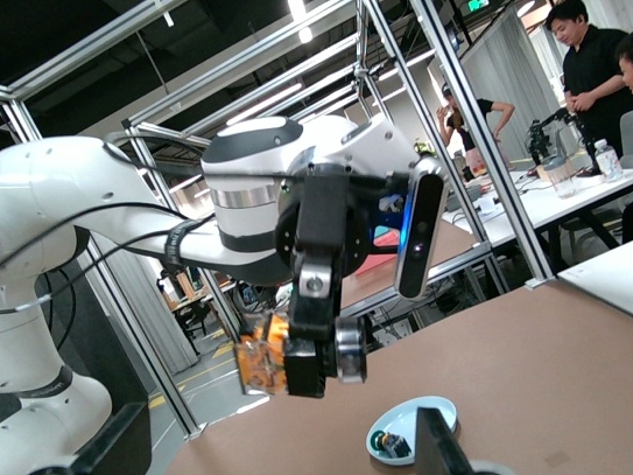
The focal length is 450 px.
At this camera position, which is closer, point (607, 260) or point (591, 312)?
point (591, 312)

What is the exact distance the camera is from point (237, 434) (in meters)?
1.23

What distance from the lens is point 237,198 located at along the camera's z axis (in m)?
0.41

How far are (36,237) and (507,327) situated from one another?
1003mm

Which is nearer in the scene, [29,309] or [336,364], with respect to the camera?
[336,364]

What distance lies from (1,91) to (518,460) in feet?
5.05

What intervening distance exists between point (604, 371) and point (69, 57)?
4.890 ft

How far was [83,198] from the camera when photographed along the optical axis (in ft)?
1.56

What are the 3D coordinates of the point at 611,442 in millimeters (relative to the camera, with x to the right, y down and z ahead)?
(416, 289, 621)

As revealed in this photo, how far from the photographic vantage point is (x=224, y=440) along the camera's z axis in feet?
4.05

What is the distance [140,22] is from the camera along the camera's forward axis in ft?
4.17

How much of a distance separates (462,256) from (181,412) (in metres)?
1.28

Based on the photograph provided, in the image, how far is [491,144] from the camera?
123.2 cm

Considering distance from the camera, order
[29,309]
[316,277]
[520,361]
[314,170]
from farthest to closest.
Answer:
1. [520,361]
2. [29,309]
3. [314,170]
4. [316,277]

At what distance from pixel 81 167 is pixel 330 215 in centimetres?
32.8

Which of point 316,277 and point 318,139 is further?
point 318,139

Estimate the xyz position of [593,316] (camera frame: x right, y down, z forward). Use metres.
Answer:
(0.597, 0.171, 0.957)

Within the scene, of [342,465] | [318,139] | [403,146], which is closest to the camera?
[403,146]

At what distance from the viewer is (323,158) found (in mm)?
326

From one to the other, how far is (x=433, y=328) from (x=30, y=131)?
1308 mm

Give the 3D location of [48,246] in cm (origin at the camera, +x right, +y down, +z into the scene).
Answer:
(-32.9, 1.2, 54.9)

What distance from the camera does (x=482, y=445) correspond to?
739mm

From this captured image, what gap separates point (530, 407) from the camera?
76.9 cm
